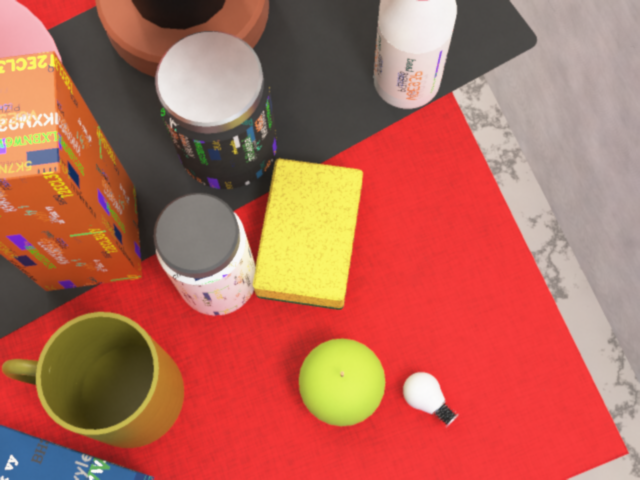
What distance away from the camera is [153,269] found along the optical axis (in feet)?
2.23

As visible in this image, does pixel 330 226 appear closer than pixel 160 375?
No

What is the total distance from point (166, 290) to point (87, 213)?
0.497 ft

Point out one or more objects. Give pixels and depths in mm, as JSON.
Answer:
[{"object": "sponge", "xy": [308, 234], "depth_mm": 650}, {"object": "bulb", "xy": [427, 396], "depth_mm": 620}]

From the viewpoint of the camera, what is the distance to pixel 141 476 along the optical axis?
590 millimetres

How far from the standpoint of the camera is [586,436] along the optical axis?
63.4 centimetres

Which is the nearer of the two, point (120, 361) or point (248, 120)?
point (248, 120)

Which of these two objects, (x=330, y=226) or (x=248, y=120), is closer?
(x=248, y=120)

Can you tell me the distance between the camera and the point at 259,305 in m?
0.67

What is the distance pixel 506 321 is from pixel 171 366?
0.25 meters

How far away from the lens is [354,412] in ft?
1.96

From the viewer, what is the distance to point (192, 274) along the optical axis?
56.2 cm

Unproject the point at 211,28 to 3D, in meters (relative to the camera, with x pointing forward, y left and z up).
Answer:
(0.703, 0.087, 0.169)

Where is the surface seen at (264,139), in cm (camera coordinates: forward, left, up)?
(64.9, 4.1, 7.4)

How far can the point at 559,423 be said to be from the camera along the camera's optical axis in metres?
0.64

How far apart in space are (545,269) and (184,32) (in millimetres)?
917

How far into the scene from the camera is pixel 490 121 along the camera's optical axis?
153.7cm

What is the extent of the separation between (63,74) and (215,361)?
0.25 meters
